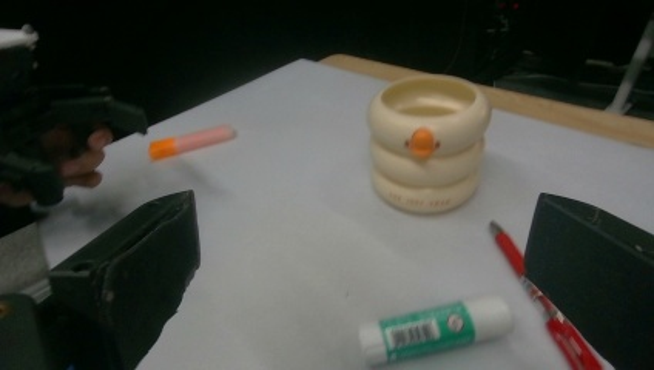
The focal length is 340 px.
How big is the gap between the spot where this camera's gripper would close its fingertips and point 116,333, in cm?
7.4

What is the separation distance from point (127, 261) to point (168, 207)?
1.8 centimetres

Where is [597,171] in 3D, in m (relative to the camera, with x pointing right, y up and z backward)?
(0.264, 0.012, -0.323)

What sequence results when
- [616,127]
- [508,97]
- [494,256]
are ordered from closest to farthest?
[494,256] < [616,127] < [508,97]

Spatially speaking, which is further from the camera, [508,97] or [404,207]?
[508,97]

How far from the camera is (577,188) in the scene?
311 mm

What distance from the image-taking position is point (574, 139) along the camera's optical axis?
366 mm

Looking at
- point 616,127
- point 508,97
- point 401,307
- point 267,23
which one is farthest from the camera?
point 267,23

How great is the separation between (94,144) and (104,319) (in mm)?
342

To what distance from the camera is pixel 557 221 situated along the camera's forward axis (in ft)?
0.254

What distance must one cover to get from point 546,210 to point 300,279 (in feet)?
0.729

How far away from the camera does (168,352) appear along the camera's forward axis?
244mm

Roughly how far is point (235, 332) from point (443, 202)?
0.657 ft

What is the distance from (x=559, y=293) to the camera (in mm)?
78

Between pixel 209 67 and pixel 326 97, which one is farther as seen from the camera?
pixel 209 67

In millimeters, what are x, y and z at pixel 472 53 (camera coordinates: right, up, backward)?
(657, 591, -1499)

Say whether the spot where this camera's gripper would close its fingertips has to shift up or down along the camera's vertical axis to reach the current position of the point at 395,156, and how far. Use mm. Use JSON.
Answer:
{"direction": "up", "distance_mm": 30}

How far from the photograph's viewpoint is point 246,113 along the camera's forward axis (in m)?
0.529

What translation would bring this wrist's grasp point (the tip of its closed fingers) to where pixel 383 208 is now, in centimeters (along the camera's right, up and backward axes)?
(4.6, -1.7, -21.4)

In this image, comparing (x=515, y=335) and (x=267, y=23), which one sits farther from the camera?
(x=267, y=23)

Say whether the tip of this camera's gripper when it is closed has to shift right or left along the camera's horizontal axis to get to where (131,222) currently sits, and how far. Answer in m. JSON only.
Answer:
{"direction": "left", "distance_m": 0.050}

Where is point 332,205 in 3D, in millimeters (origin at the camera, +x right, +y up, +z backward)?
(6, -21, -339)

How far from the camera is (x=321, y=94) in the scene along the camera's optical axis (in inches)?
21.38

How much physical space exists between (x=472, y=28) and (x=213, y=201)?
1454 mm

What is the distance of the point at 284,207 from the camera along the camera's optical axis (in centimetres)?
34.8

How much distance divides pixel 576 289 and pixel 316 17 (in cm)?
141.6

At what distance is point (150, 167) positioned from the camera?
17.49 inches
